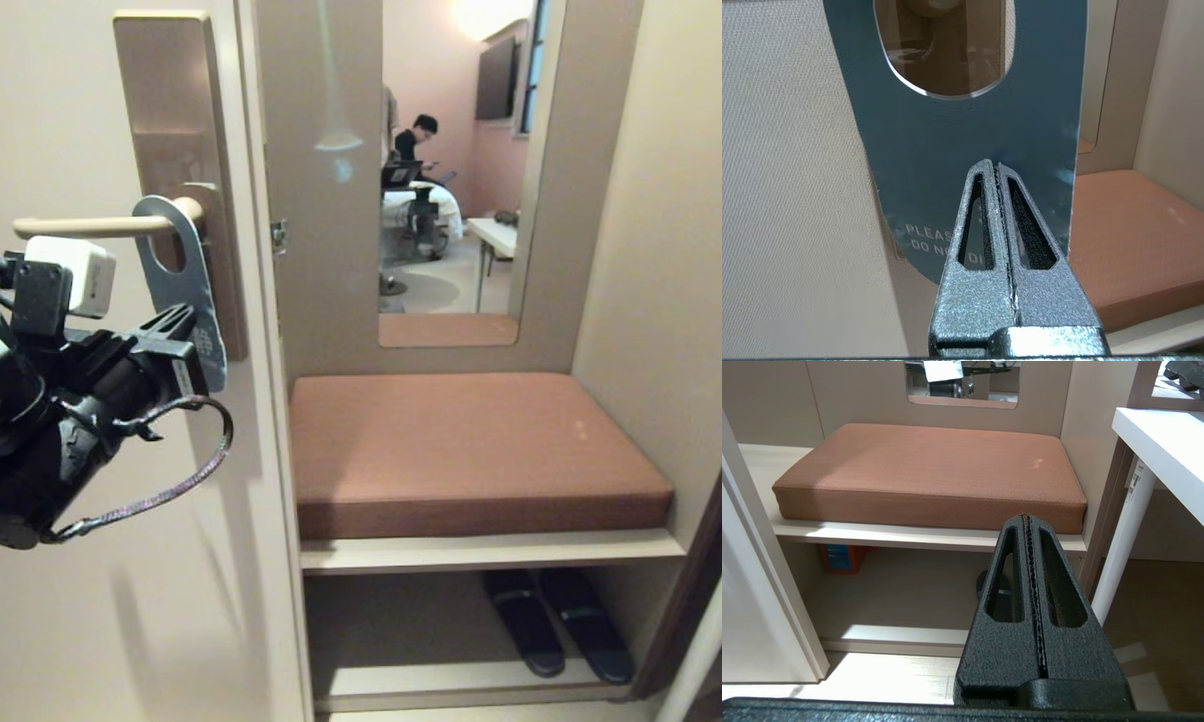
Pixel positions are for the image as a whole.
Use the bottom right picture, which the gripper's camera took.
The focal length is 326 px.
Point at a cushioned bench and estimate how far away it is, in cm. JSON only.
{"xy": [932, 471], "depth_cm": 75.6}
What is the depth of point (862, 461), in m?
0.779
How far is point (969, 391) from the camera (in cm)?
101.9
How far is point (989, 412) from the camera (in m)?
1.009
